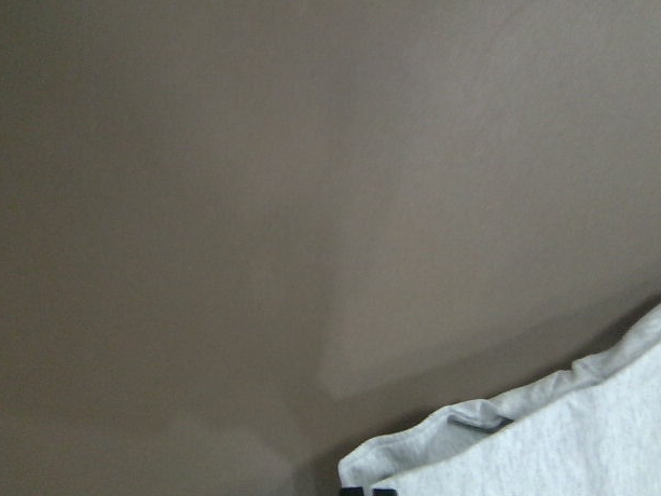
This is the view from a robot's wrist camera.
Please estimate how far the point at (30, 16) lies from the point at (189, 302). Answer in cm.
Roughly 9.3 cm in a straight line.
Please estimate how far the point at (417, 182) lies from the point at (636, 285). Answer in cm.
Roughly 11.7 cm in a straight line.
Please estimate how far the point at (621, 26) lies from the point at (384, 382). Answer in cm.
Roughly 17.5 cm in a straight line.
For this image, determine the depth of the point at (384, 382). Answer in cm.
The point at (384, 382) sits about 18.3 cm away.
